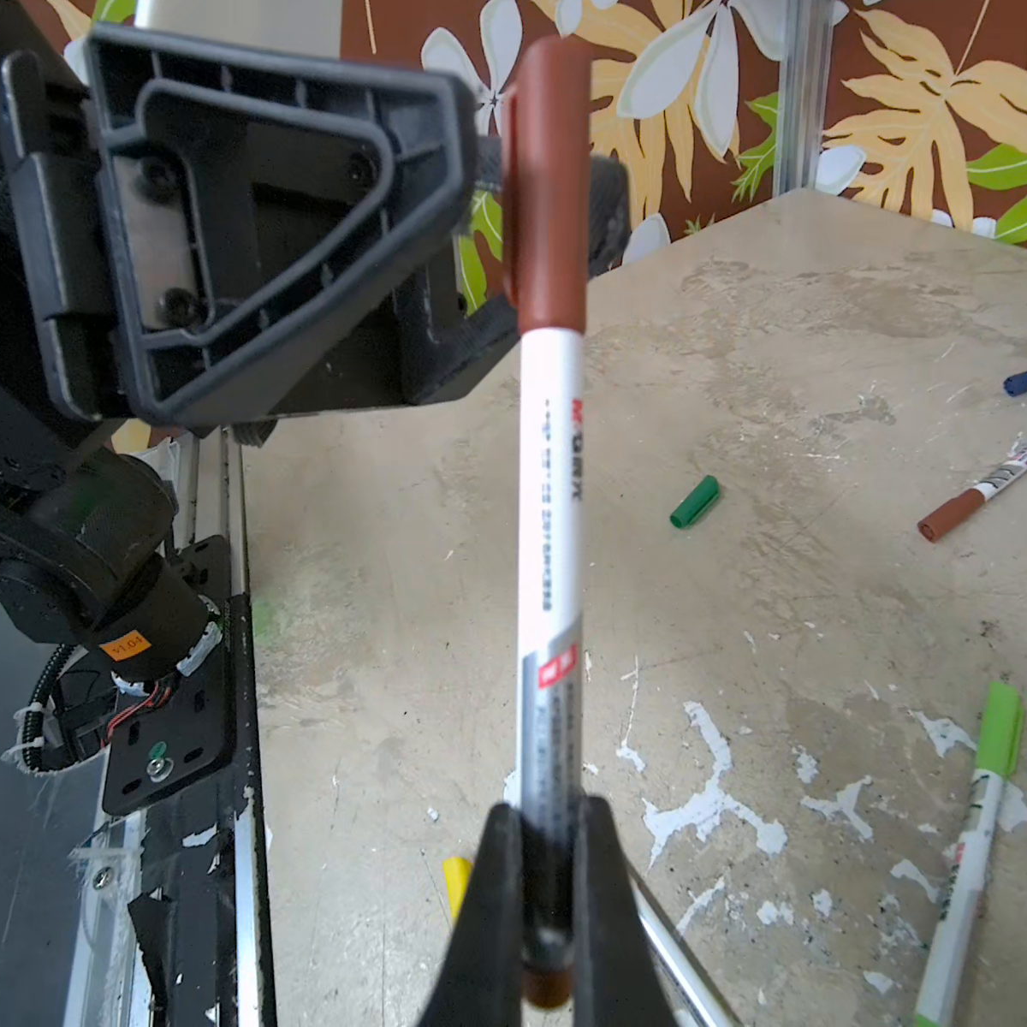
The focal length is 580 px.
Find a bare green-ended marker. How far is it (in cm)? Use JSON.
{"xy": [1006, 715], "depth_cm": 25.1}
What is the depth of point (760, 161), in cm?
72.2
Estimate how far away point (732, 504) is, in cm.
38.1
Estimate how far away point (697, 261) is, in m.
0.632
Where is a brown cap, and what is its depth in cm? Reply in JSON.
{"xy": [543, 144], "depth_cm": 8.8}
